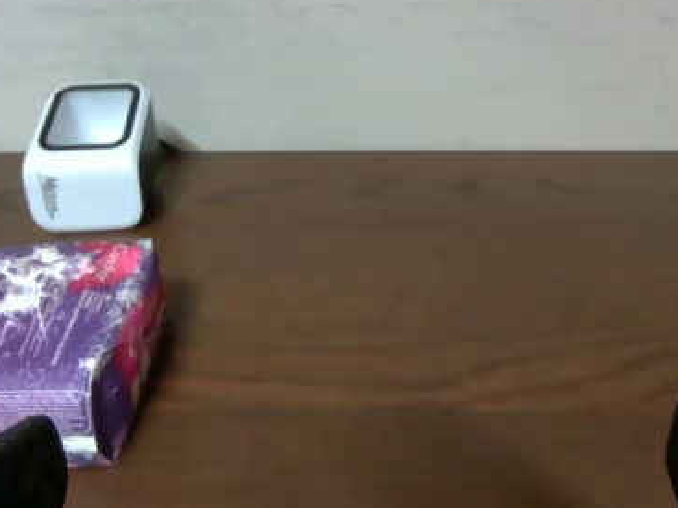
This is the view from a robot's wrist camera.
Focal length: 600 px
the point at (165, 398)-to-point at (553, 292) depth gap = 2.8 inches.
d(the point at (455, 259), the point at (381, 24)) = 9.6 inches.
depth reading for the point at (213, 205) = 20.4 inches.
